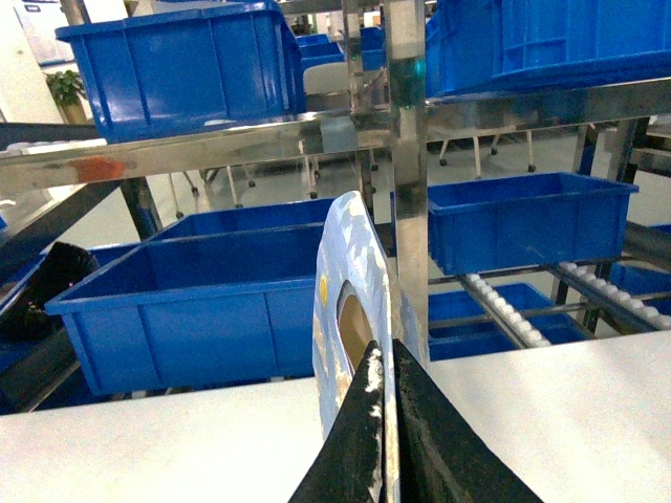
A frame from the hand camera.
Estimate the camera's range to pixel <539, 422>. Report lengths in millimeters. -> 506mm.
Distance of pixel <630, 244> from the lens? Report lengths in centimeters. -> 106.2cm.
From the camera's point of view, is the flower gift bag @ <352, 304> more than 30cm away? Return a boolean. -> False
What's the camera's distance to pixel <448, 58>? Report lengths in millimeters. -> 623mm.
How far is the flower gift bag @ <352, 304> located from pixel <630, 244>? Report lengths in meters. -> 1.174m.
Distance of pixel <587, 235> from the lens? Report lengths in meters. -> 1.003m.
